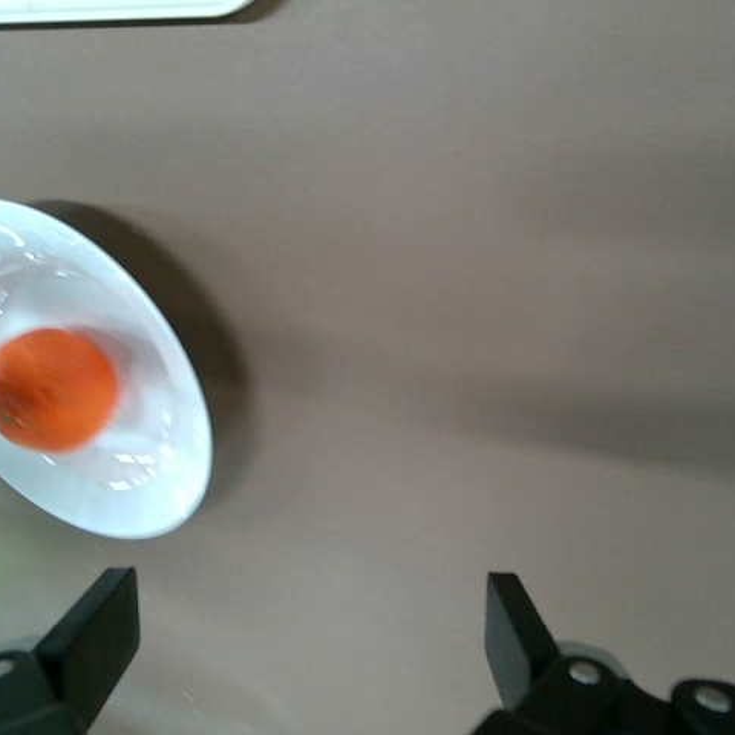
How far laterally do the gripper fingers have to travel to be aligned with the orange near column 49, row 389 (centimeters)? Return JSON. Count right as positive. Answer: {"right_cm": -15.7}
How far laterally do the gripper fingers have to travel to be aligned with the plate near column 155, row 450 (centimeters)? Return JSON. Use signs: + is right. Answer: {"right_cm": -11.0}
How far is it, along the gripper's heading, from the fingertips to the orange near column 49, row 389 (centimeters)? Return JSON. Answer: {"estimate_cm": 16.7}
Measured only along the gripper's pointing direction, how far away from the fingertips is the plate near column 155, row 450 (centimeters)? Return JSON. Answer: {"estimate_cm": 20.0}
